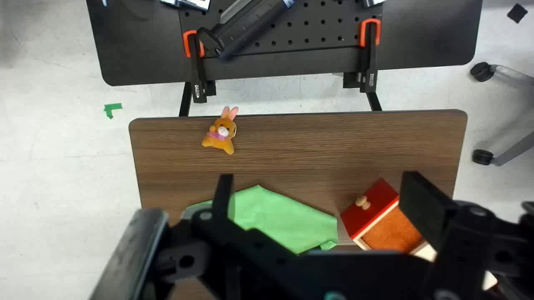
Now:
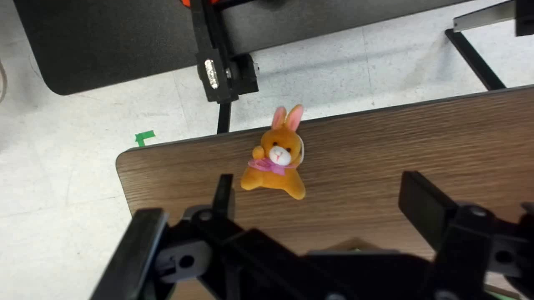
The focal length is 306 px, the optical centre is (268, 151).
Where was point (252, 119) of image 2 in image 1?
[208, 105]
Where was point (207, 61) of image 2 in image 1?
[195, 86]
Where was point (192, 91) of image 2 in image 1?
hidden
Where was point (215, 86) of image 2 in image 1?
[198, 96]
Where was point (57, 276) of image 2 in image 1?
[11, 224]
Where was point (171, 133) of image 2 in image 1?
[137, 108]
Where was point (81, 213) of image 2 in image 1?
[43, 168]
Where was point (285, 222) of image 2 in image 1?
[223, 169]
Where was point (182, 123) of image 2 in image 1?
[148, 100]
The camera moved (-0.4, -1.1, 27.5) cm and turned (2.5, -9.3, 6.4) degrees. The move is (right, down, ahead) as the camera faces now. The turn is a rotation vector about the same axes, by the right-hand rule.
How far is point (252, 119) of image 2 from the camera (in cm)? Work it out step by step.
Match in image 1: (208, 105)
Lens distortion: small
With the camera's turn undone = (208, 105) rotated by (-2.5, 9.3, -6.4) degrees = (255, 123)
Disparity in y = 123 − 119 = 4 px, too small to triangulate
Depth ≈ 92.9 cm
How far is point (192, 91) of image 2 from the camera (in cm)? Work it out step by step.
Match in image 1: hidden, so can't triangulate
Depth ≈ 101.6 cm
